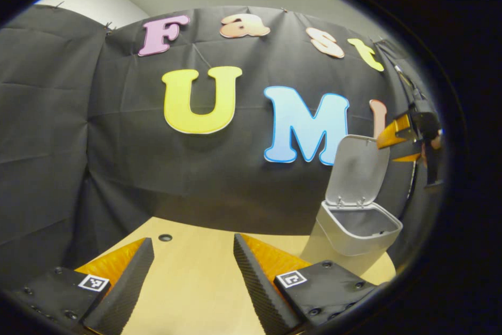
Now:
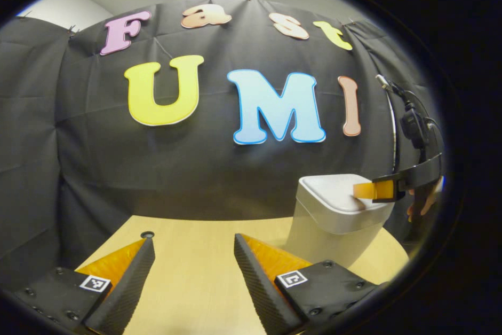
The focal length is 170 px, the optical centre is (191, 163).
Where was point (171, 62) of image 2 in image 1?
[209, 71]
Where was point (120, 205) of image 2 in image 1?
[142, 206]
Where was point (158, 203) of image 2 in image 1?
[181, 208]
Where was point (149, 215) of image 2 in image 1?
[170, 218]
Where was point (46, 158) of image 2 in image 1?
[74, 152]
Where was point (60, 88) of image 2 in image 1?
[94, 85]
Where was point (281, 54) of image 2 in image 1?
[317, 73]
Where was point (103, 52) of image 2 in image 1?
[141, 53]
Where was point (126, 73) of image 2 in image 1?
[164, 78]
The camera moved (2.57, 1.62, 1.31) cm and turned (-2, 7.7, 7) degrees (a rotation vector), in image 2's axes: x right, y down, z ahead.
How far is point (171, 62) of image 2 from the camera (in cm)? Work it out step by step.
Same point in image 1: (209, 71)
Lens distortion: too large to triangulate
Depth by eye ≈ 57.3 cm
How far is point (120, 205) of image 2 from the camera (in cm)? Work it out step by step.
Same point in image 1: (142, 206)
Lens distortion: too large to triangulate
Depth by eye ≈ 78.2 cm
